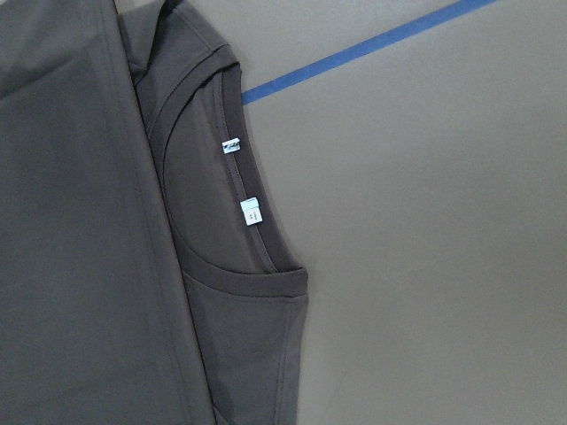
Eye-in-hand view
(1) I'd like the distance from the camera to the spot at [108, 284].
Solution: approximately 13.1 in
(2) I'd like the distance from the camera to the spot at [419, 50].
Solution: approximately 11.2 in
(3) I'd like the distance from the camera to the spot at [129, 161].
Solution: approximately 13.2 in
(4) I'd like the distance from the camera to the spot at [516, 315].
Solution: approximately 10.2 in
